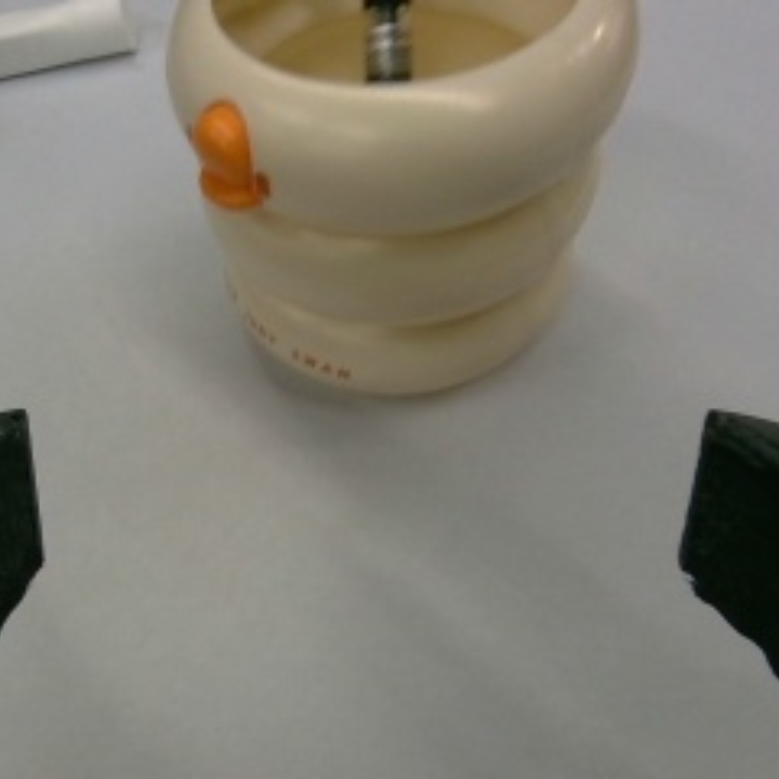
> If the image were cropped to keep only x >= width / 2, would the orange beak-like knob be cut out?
yes
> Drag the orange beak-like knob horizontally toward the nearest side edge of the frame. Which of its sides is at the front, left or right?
left
